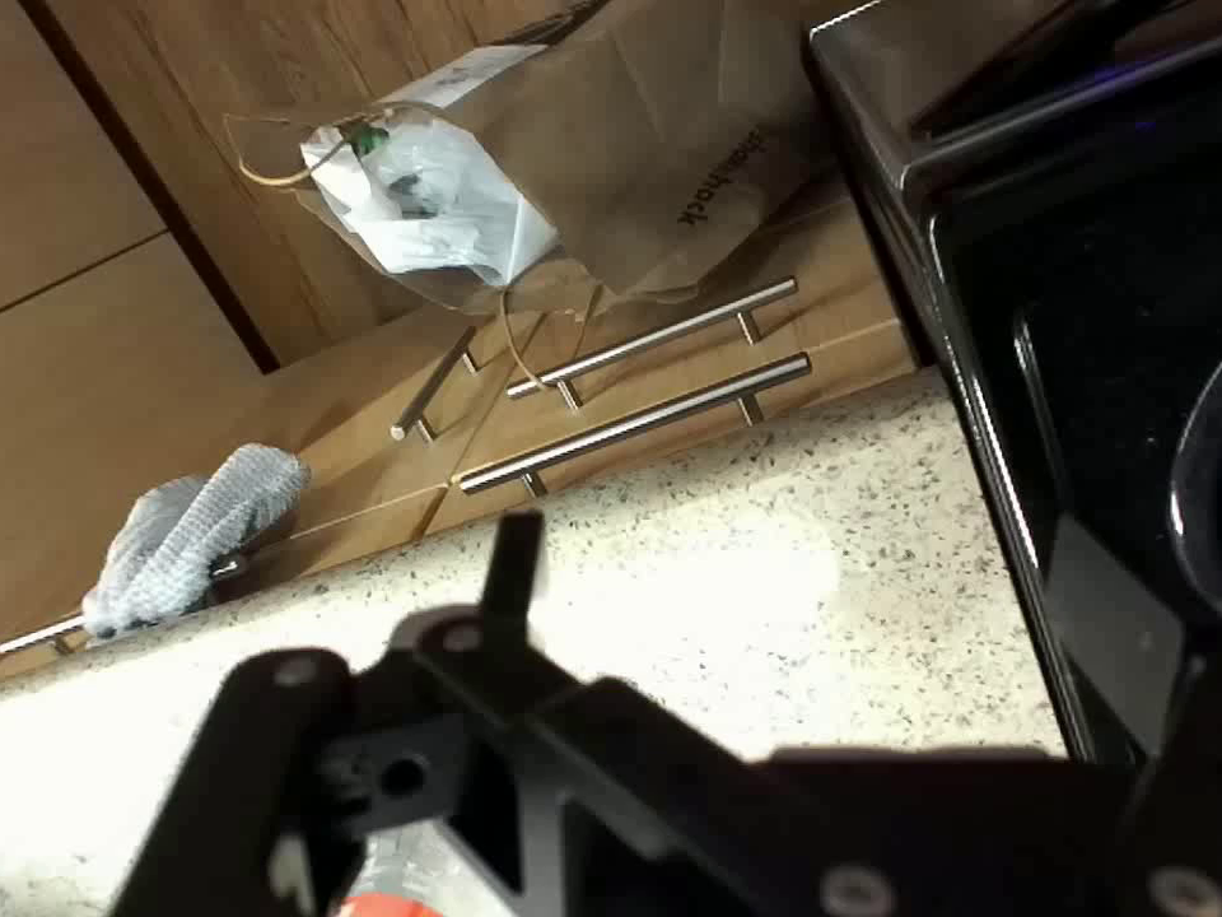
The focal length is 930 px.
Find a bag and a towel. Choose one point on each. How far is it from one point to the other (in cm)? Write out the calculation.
Bag: pixel (646, 122), depth ≈ 70.3 cm
Towel: pixel (199, 517), depth ≈ 60.4 cm
Gap in the image plane ≈ 41.2 cm
Depth gap = 70.3 − 60.4 = 9.9 cm
Straight-line distance = √(gap in the image plane² + depth gap²) = √(41.2² + 9.9²) = 42.4 cm
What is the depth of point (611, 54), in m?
0.694
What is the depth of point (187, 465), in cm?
109.1
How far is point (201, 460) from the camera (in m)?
1.088
